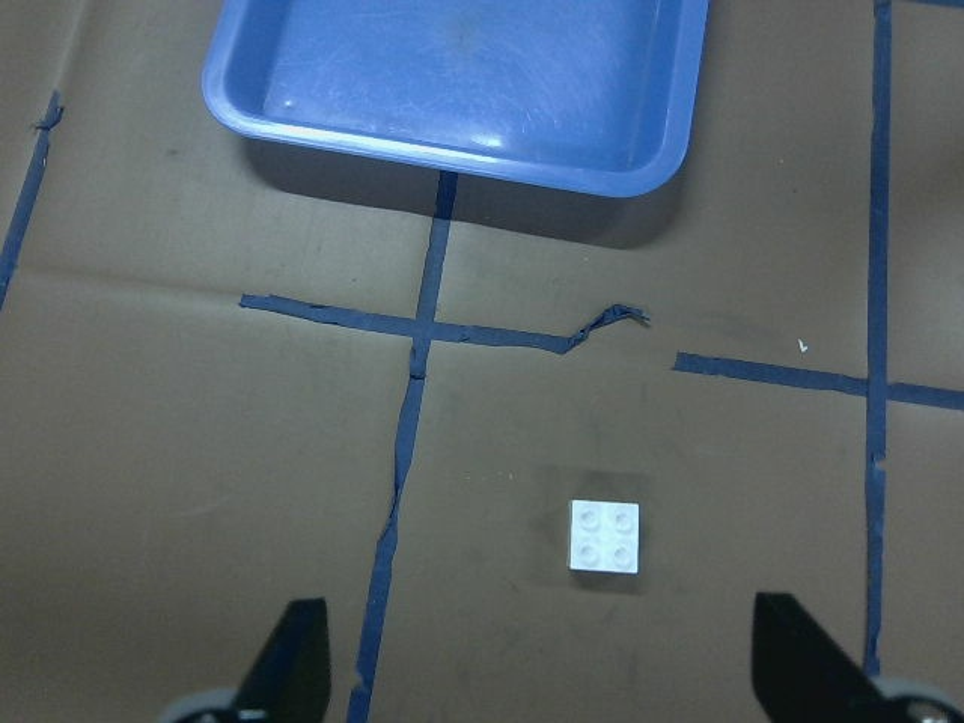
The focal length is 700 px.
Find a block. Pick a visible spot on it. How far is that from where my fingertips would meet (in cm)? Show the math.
Where the fingertips would meet: pixel (536, 613), depth ≈ 16.0 cm
Block: pixel (604, 527), depth ≈ 33.0 cm
Ahead = object depth - fingertip depth = 33.0 - 16.0 = 17.0 cm
Right of the fingertips ≈ 4.5 cm
Down from the fingertips ≈ 2.1 cm
Total distance = sqrt(ahead^2 + right^2 + down^2) = sqrt(17.0^2 + 4.5^2 + 2.1^2) = 17.7 cm
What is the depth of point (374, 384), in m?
0.370
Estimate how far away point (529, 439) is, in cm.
36.1
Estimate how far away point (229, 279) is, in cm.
38.5
